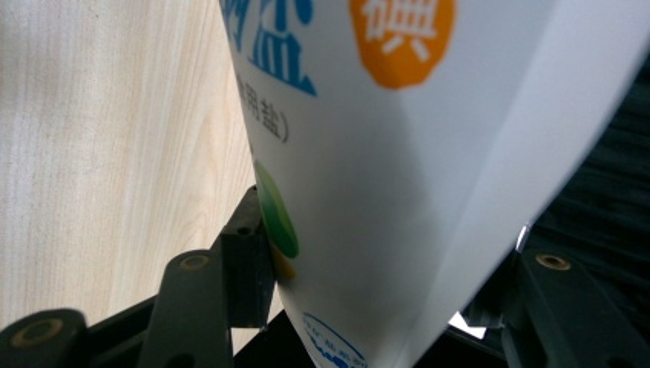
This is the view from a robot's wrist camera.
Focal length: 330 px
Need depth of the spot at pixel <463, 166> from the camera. Roughly 4.9 cm
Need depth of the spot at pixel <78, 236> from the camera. Roughly 17.0 cm
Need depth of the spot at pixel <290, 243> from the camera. Roughly 7.2 cm
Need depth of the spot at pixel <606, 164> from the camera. Roughly 165.0 cm
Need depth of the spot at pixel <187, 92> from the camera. Roughly 20.0 cm
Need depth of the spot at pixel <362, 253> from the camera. Roughly 6.3 cm
